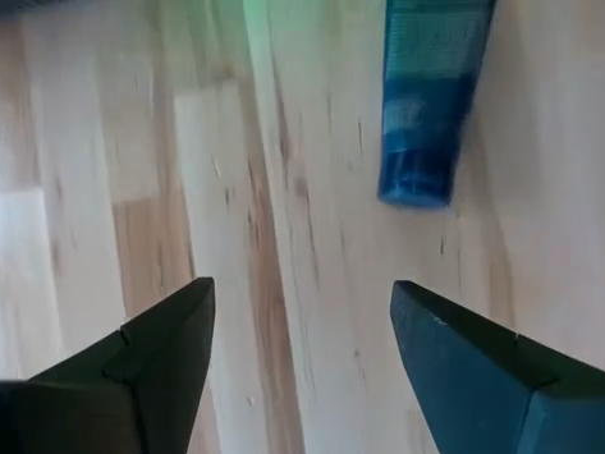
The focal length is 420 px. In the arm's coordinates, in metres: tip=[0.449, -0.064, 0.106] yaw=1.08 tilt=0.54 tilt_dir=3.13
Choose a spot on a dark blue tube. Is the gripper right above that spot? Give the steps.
Dark blue tube: at (426, 104)
Where the gripper would land: (338, 297)
Error right in the picture: about 0.039 m
Error up in the picture: about 0.073 m
Picture right, in the arm's axes = (cos(yaw), sin(yaw)) = (cos(1.08), sin(1.08)) = (0.471, 0.882)
Picture up, in the arm's axes = (-sin(yaw), cos(yaw)) = (-0.882, 0.471)
Move = error right * picture right + error up * picture up = 0.039 * (0.471, 0.882) + 0.073 * (-0.882, 0.471) = (-0.046, 0.069) m
New position = tip + move = (0.449, -0.064) + (-0.046, 0.069) = (0.403, 0.005) m
Distance to move = sqrt((-0.046)^2 + 0.069^2) = 0.083 m
Lined up (within 0.02 m)? 0.083 >= 0.02, so no
